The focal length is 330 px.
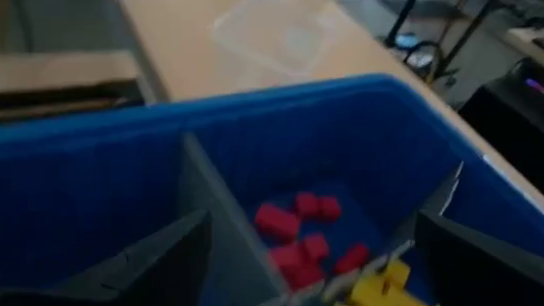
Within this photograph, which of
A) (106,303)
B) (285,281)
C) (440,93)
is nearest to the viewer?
(106,303)

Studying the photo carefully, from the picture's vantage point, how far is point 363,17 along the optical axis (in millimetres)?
2886

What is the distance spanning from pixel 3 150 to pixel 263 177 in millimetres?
265

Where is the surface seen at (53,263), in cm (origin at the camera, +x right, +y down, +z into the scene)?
(-20.8, 10.6, 31.4)

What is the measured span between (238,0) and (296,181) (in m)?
0.715

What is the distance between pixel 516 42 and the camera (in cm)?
165.1

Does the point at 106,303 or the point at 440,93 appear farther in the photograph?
the point at 440,93

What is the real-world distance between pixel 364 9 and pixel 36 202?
3262 millimetres

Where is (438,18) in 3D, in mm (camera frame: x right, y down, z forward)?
(1682, -1351, 3301)

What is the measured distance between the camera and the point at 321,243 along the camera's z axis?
43.5cm

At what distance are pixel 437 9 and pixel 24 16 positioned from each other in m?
3.594

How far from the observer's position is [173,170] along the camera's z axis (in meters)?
0.314

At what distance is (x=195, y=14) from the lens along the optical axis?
2.819ft

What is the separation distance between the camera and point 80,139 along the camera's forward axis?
0.791 ft

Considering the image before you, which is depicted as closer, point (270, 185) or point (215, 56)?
point (270, 185)

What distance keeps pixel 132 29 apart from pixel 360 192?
60.0cm

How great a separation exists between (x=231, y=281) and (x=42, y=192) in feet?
0.540

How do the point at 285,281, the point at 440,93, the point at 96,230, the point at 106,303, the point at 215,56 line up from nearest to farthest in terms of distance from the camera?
1. the point at 106,303
2. the point at 96,230
3. the point at 285,281
4. the point at 215,56
5. the point at 440,93

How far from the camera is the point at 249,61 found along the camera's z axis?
1.793ft

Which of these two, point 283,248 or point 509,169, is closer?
point 283,248

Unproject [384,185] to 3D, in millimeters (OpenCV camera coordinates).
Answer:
(167, 48, 483)

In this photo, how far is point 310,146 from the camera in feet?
1.433

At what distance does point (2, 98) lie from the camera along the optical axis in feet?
1.633
